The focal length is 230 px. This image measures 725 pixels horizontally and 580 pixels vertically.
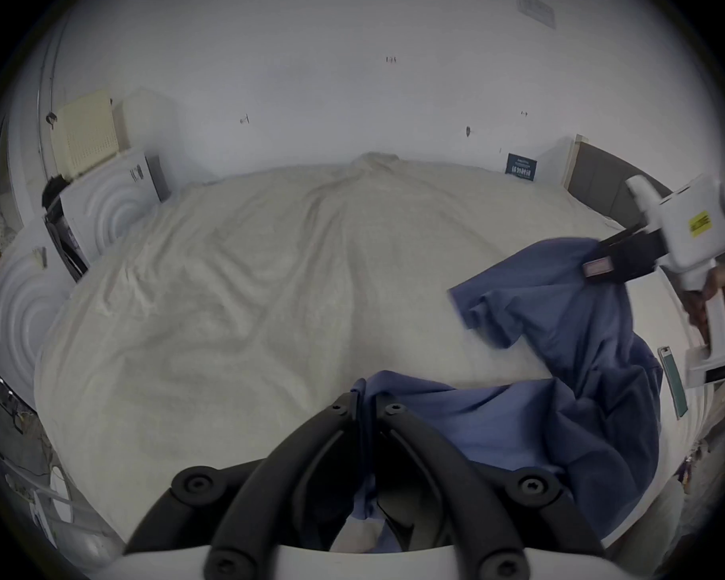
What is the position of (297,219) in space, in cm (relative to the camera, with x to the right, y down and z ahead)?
(-13.0, -14.1, 43.0)

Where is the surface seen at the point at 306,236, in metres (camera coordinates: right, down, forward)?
(-0.097, -0.095, 0.383)

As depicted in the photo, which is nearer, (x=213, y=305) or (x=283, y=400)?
(x=283, y=400)

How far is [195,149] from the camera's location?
807 mm

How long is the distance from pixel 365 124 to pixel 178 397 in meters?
1.022

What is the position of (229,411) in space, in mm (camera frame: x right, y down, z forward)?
(-132, 120, 179)

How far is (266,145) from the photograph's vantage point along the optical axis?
831mm

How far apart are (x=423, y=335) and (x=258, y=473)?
0.729 ft

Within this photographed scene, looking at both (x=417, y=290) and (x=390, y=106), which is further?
(x=390, y=106)

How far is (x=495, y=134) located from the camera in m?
0.740

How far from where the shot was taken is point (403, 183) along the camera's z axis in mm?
585

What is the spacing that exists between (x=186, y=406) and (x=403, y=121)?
3.496 ft

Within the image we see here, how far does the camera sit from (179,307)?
10.60 inches

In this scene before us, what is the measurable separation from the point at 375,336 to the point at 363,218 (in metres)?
0.267

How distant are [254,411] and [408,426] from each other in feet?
0.577

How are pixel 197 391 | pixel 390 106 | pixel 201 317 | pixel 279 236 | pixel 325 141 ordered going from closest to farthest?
1. pixel 197 391
2. pixel 201 317
3. pixel 279 236
4. pixel 390 106
5. pixel 325 141

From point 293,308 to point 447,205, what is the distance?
1.379ft

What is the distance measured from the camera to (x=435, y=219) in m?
0.432

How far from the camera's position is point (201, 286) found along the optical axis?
0.985 ft

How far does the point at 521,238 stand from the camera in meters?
0.391

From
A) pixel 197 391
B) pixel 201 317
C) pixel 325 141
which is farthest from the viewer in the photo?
pixel 325 141

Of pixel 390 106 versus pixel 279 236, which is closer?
pixel 279 236

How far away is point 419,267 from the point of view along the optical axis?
325 millimetres
